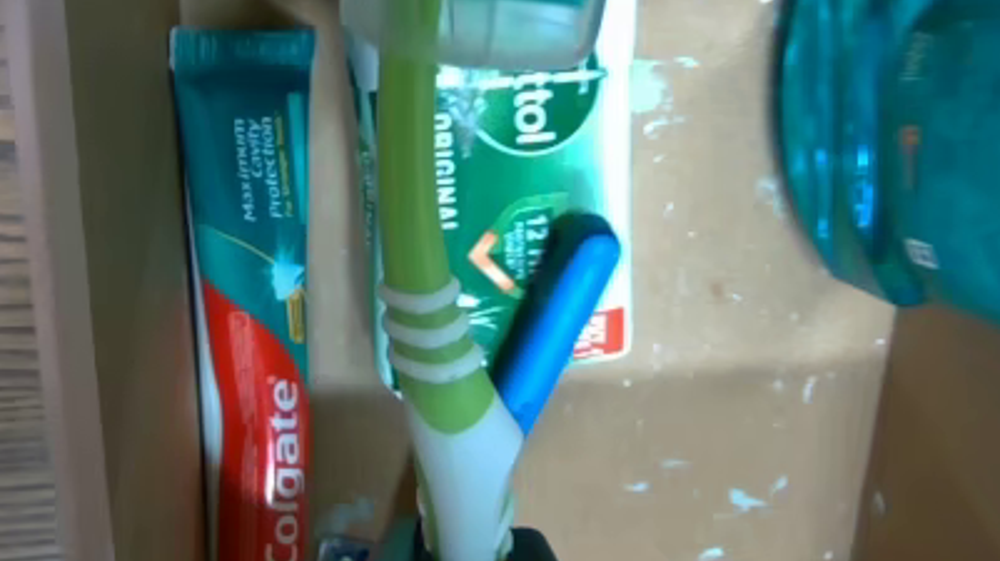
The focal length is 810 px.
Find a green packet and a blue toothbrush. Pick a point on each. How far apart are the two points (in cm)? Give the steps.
Green packet: at (532, 153), depth ≈ 15.8 cm
Blue toothbrush: at (547, 315), depth ≈ 15.9 cm
Gap across the image ≈ 3.2 cm
Depth gap = 15.9 − 15.8 = 0.1 cm
Distance = √(gap across the image² + depth gap²) = √(3.2² + 0.1²) = 3.2 cm
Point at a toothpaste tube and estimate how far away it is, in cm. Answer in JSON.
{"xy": [255, 425], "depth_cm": 17.1}
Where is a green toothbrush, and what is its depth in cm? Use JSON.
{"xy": [417, 253], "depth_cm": 7.9}
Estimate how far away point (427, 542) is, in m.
0.091
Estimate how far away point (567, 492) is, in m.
0.215
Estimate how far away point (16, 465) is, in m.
0.186
